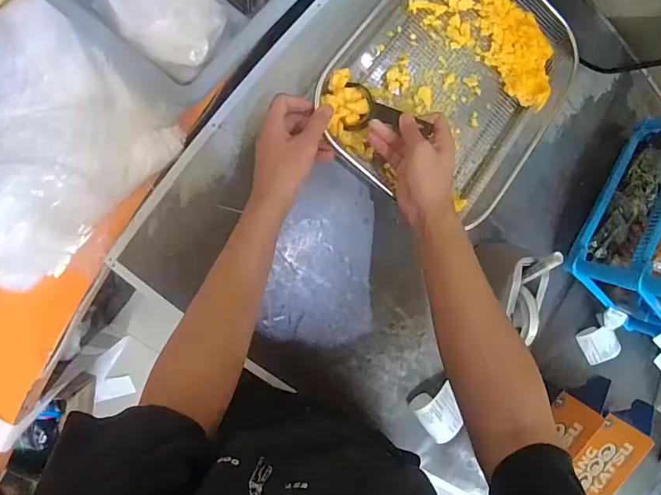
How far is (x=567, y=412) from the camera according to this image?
614 mm

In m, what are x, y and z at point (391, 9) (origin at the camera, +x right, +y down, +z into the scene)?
(0.084, -0.317, 0.584)

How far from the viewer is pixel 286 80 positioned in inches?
22.86

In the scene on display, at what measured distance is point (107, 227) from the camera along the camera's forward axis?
56.0 centimetres

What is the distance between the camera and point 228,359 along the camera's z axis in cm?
43.2

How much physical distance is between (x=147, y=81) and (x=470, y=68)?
437 mm

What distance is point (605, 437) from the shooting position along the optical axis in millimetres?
671

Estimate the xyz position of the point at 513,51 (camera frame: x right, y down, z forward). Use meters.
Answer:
(0.265, -0.278, 0.619)

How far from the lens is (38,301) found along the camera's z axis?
56.1cm

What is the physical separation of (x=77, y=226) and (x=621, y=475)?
0.863 meters

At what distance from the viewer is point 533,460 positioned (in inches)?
14.04

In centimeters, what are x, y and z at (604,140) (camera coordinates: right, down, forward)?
(46.4, -17.4, 70.7)

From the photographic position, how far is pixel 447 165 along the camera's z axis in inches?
19.96

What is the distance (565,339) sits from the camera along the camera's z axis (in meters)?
0.735

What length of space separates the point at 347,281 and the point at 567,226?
36.8 centimetres

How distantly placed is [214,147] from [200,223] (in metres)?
0.096

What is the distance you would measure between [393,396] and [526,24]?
0.570 metres

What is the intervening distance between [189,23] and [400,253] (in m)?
0.426
